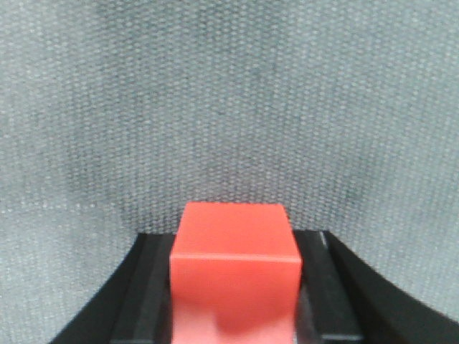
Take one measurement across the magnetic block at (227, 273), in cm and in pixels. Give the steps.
Real size ≈ 3.4 cm
Edge pixels: (170, 273), (300, 273)
Size in pixels = 300 − 170 = 130 px
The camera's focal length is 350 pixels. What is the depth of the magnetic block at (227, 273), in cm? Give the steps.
Distance from the camera = focal length × real size / size in pixels = 350 × 3.4 / 130 = 9.2 cm
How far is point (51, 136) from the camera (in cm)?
11.5
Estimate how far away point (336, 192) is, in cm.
11.9
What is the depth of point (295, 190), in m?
0.119
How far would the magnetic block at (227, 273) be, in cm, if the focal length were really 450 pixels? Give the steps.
Distance from the camera = focal length × real size / size in pixels = 450 × 3.4 / 130 = 11.8 cm
